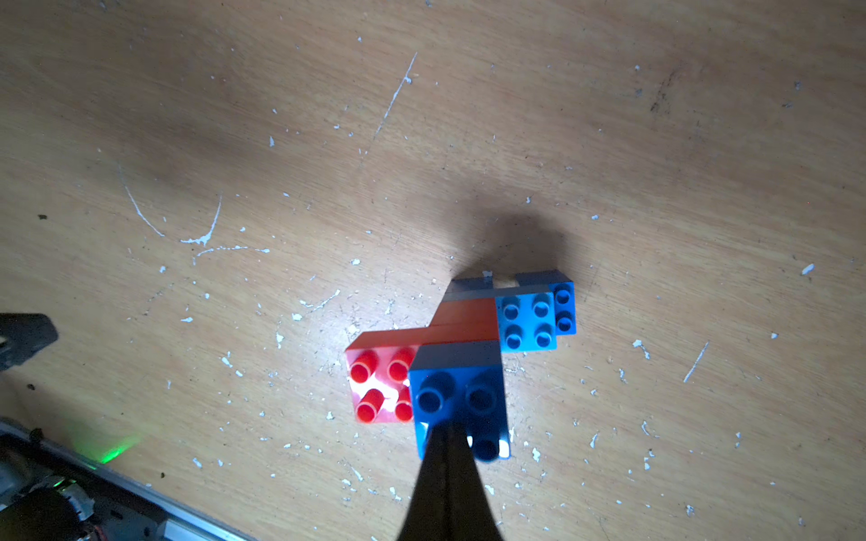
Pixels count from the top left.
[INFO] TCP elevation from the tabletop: 5.5 inches
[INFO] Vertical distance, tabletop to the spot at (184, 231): 0.0 inches
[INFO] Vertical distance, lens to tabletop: 8.8 inches
